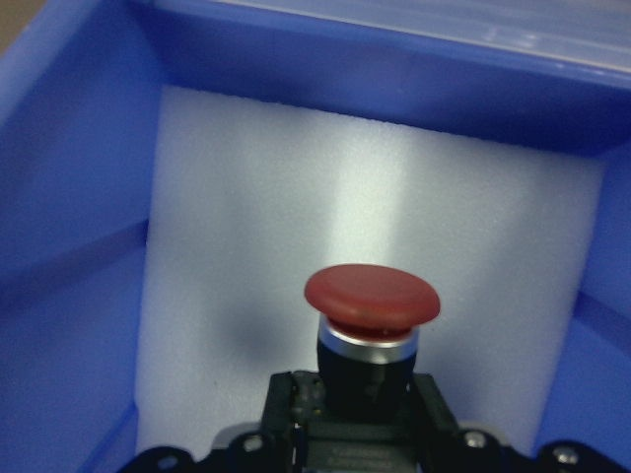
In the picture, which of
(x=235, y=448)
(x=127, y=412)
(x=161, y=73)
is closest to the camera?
(x=235, y=448)

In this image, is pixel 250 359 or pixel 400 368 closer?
pixel 400 368

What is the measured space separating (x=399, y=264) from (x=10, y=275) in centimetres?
13.1

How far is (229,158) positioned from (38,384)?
98mm

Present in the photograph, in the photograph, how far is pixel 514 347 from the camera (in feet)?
0.620

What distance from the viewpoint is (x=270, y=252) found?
185 millimetres

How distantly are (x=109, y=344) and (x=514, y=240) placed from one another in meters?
0.158

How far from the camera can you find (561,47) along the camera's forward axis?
0.441ft

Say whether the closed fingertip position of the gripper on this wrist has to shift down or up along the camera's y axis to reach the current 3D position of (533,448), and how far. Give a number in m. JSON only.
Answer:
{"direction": "down", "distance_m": 0.034}

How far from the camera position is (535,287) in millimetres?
184

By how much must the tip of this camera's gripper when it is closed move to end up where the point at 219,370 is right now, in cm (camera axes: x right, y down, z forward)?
(-5.4, -0.1, 3.6)

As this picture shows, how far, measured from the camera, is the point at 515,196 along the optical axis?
17.8 centimetres

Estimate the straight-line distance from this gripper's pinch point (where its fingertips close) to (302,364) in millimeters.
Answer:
39

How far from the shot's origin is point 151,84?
0.160 metres

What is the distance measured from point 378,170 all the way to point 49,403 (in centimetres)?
13.3

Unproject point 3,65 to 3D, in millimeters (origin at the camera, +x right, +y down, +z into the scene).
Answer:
(-72, -39, 105)

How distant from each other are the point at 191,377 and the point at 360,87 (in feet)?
0.449

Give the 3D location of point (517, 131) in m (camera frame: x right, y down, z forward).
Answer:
(0.073, -0.038, 0.167)

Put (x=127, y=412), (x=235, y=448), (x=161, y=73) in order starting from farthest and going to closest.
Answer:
(x=127, y=412) > (x=161, y=73) > (x=235, y=448)

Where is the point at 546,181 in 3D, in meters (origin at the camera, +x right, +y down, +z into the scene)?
(0.088, -0.021, 0.177)

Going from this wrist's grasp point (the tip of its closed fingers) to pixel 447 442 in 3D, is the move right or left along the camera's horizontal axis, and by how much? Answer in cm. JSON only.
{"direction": "right", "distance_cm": 2.1}

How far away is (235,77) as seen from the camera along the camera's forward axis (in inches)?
6.39

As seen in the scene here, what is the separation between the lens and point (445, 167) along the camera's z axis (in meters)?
0.177

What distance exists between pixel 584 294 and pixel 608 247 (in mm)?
21

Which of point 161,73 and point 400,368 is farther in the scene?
point 161,73

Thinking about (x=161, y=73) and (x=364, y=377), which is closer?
(x=364, y=377)

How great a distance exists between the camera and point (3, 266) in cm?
10.3
